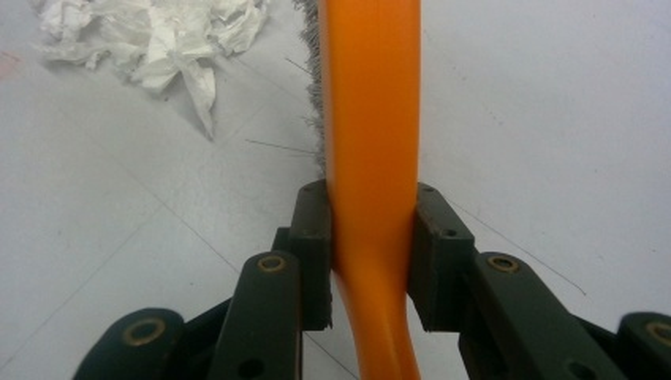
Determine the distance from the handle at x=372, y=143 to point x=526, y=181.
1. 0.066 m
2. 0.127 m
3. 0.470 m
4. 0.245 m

2

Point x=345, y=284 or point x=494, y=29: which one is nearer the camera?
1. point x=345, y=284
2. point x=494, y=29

1

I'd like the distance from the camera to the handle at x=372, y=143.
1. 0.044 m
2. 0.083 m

2

